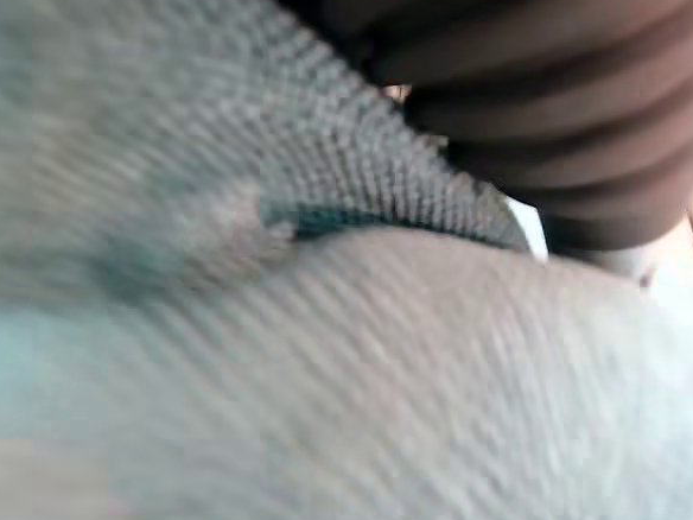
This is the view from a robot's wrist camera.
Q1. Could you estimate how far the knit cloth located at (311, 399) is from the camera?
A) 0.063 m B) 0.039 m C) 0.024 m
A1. A) 0.063 m

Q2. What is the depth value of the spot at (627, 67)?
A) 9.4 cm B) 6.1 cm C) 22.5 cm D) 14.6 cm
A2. B) 6.1 cm

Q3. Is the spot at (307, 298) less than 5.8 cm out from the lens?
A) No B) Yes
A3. A) No

